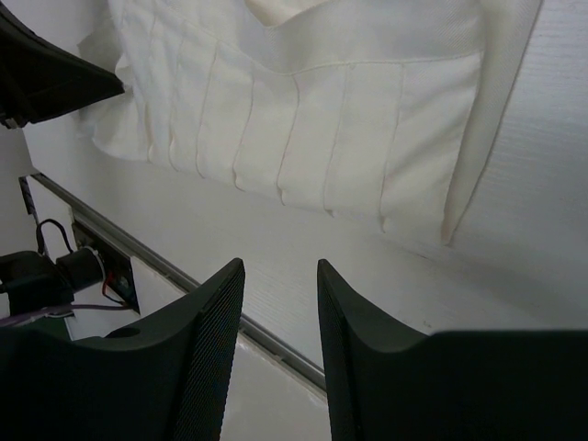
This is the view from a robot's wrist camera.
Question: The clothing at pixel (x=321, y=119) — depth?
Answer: 9.7 inches

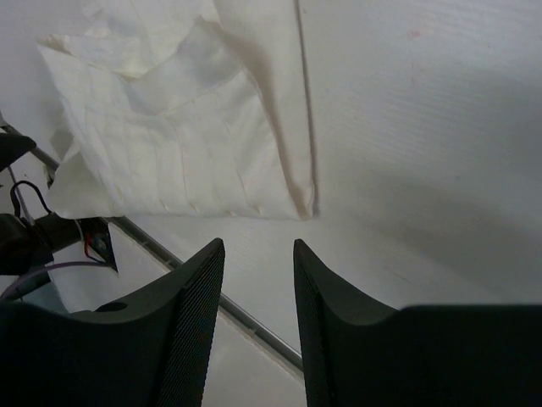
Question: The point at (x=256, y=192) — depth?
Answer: 9.4 inches

